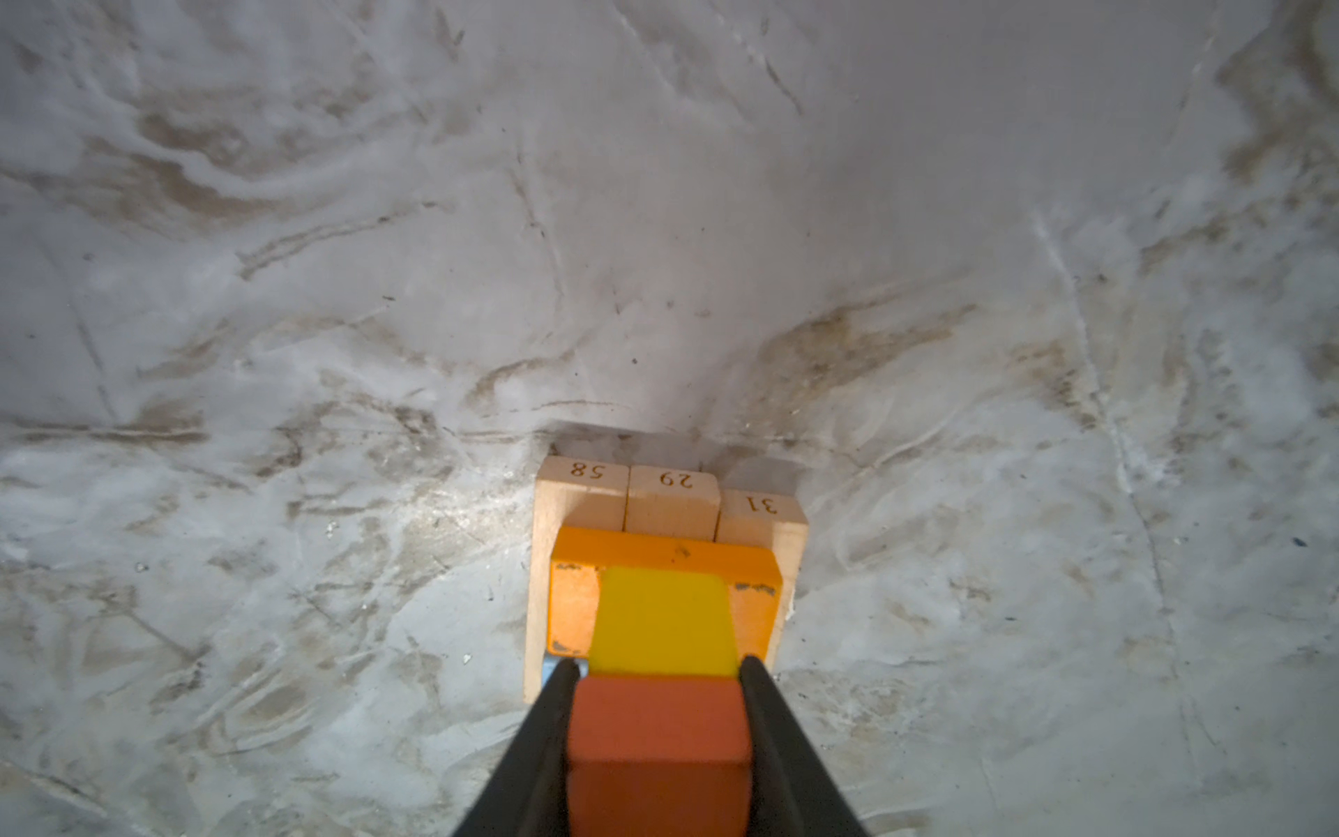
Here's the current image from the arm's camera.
(1) Need to know the nearer one: the tan blocks or the red block.
Solution: The red block.
